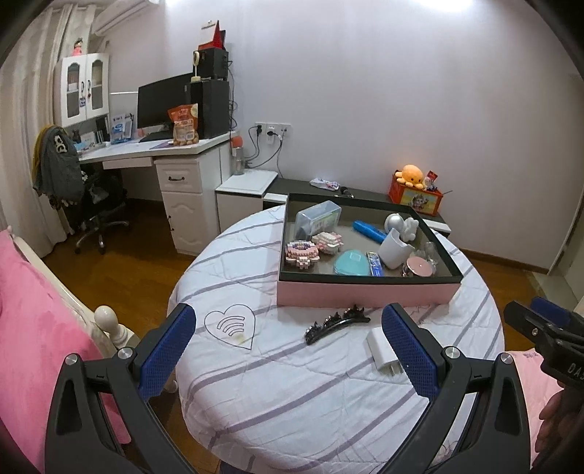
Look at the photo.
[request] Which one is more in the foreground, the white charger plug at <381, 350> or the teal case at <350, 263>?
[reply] the white charger plug
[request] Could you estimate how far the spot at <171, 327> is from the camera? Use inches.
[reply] 3 inches
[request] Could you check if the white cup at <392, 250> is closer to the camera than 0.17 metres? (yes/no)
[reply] no
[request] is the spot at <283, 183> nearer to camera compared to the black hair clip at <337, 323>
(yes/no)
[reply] no
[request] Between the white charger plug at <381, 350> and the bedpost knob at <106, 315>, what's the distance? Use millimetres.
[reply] 575 millimetres
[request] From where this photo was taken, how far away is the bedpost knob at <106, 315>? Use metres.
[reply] 0.39 metres
